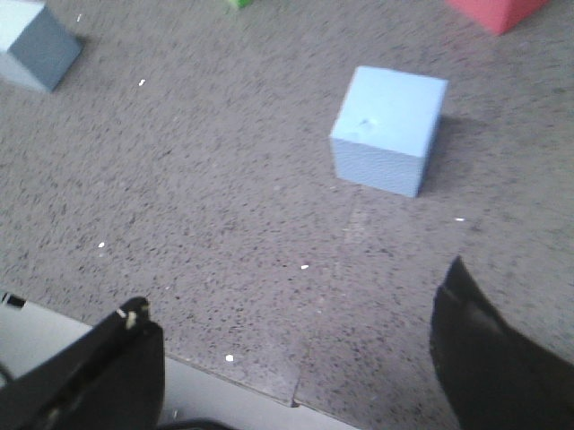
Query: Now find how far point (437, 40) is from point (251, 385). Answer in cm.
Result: Roughly 31.4 cm
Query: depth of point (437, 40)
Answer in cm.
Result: Roughly 38.2 cm
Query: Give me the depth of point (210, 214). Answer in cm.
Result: Roughly 34.7 cm
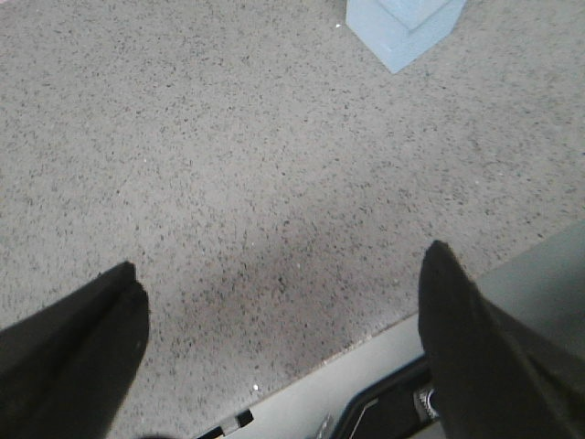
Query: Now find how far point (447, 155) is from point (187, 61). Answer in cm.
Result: Roughly 21.8 cm
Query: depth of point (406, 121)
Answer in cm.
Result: Roughly 34.3 cm
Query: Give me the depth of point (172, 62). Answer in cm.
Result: Roughly 36.7 cm
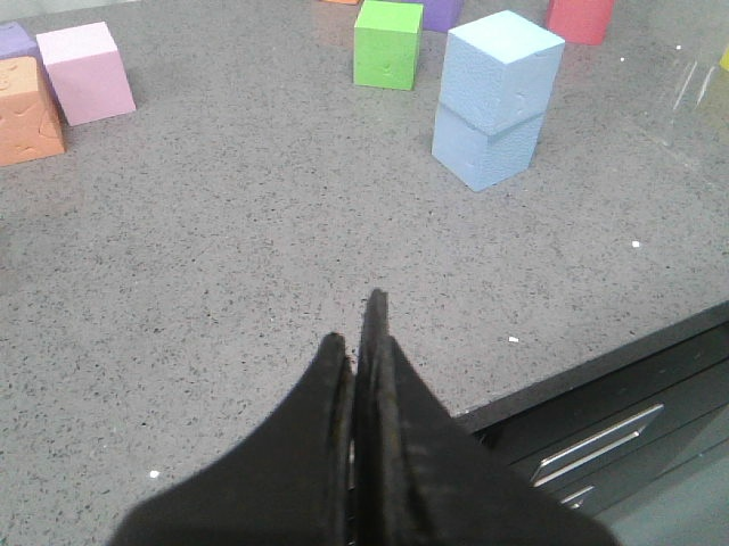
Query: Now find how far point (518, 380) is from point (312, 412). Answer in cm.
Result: Roughly 28.9 cm
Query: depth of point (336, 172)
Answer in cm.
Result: Roughly 47.7 cm
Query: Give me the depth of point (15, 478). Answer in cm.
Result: Roughly 29.9 cm
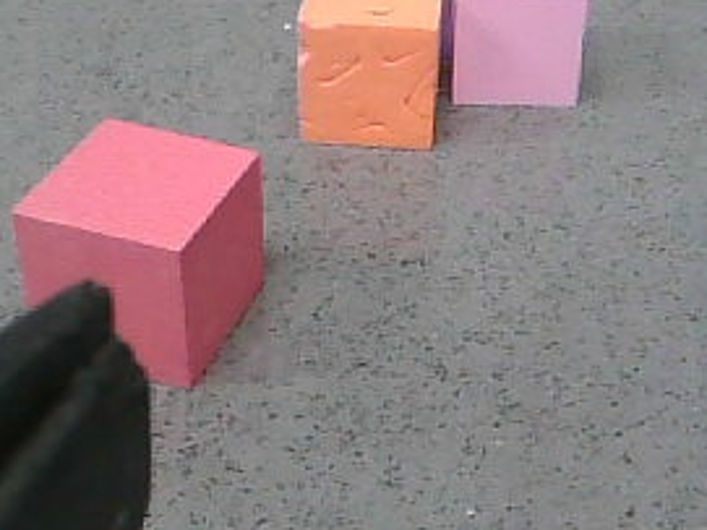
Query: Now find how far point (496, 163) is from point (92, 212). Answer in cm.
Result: Roughly 19.6 cm
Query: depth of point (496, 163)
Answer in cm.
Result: Roughly 56.3 cm
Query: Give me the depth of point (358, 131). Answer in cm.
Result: Roughly 57.1 cm
